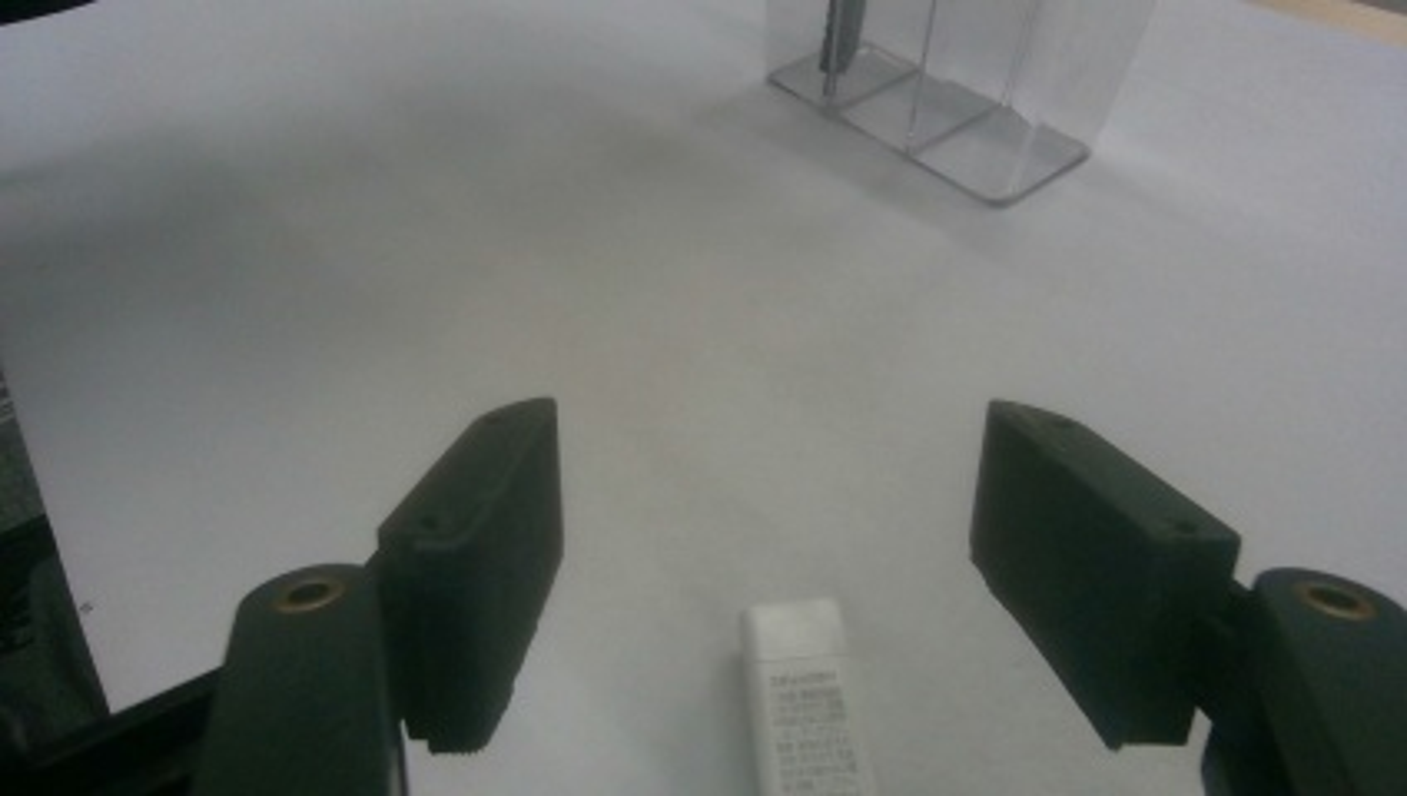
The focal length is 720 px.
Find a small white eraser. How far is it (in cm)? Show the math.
Pixel: (808, 698)
Edges: (752, 706), (851, 695)
Size in pixels = √((851 - 752)² + (706 - 695)²) = 100 px
Physical size ≈ 1.8 cm
Depth = focal length × physical size / size in pixels = 720 × 1.8 / 100 = 13.0 cm
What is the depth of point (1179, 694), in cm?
7.0
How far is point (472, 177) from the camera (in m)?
0.272
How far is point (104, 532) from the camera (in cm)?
18.2
